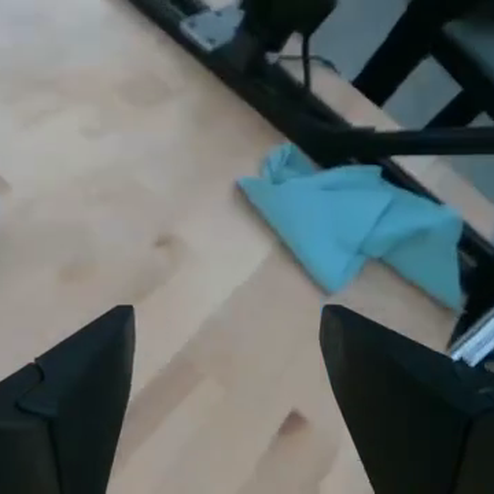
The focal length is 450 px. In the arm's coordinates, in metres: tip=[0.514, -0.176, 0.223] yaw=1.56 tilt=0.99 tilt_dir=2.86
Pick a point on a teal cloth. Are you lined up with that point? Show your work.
Teal cloth: pixel (353, 227)
Spot straight below the gripper: (78, 460)
Offset right in the image ≈ 0.212 m
Offset up in the image ≈ 0.199 m
Image right, in the arm's axes = (cos(yaw), sin(yaw)) = (cos(1.56), sin(1.56)) = (0.011, 1.000)
Image up, in the arm's axes = (-sin(yaw), cos(yaw)) = (-1.000, 0.011)
Move = offset right · image right + offset up · image up = 0.212 · (0.011, 1.000) + 0.199 · (-1.000, 0.011) = (-0.197, 0.214) m
Target = tip + move = (0.514, -0.176) + (-0.197, 0.214) = (0.317, 0.038) m
Length of the move = √((-0.197)² + 0.214²) = 0.291 m
Lined up (within 0.02 m)? 0.291 ≥ 0.02, so no
